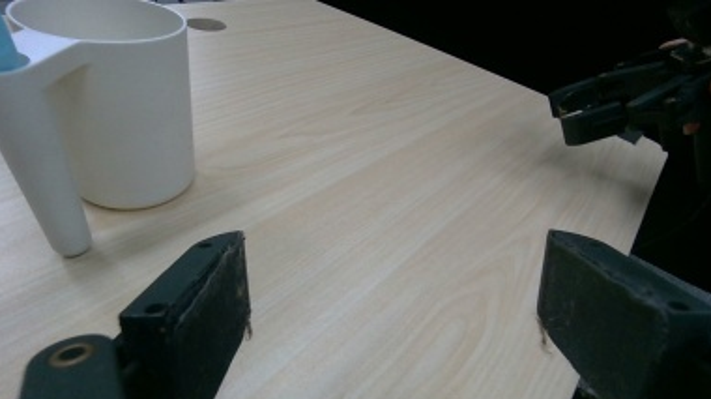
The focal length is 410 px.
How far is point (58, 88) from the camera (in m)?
0.180
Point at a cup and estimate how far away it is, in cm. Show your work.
Position in the image: (115, 103)
Edges: (2, 152), (187, 50)
Size in pixels = √((187 − 2)² + (152 − 50)²) = 211 px
Actual size ≈ 9.2 cm
Depth = focal length × actual size / size in pixels = 410 × 9.2 / 211 = 17.9 cm
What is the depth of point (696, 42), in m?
0.293
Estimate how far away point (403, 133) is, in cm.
37.0
